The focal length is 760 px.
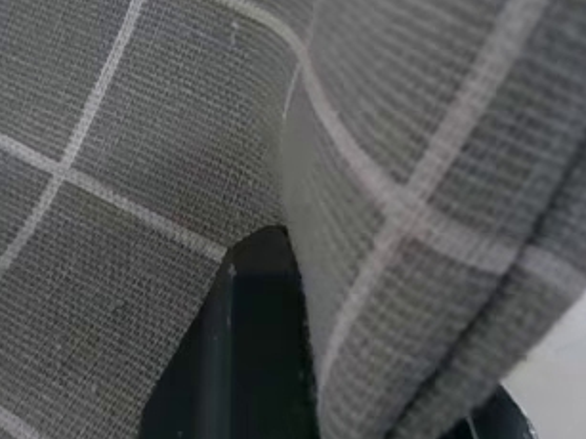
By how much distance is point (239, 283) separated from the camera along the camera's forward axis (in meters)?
0.066

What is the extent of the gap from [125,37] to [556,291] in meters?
0.066

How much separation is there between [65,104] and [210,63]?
21 mm

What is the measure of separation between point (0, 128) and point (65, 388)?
0.122ft

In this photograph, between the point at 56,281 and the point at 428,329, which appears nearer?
the point at 428,329

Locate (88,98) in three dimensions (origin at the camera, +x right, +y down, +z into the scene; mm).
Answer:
(-28, -16, 100)

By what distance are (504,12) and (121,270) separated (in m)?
0.061

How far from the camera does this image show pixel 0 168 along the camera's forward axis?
0.335 feet

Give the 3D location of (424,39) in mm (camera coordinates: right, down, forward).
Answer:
(10, -14, 59)

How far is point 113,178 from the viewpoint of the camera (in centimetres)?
9.9

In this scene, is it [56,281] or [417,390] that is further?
[56,281]

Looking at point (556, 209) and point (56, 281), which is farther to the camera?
point (56, 281)

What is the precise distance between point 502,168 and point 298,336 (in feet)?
0.069

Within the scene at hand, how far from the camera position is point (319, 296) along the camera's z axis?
63 millimetres

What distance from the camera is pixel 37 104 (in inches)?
3.98

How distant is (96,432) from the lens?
3.54 inches

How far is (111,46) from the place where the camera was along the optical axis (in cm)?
9.9

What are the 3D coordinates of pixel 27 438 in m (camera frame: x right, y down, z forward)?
(-0.033, 0.027, 0.093)

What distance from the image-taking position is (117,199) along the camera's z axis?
0.099 m

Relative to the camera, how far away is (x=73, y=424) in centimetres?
9.1
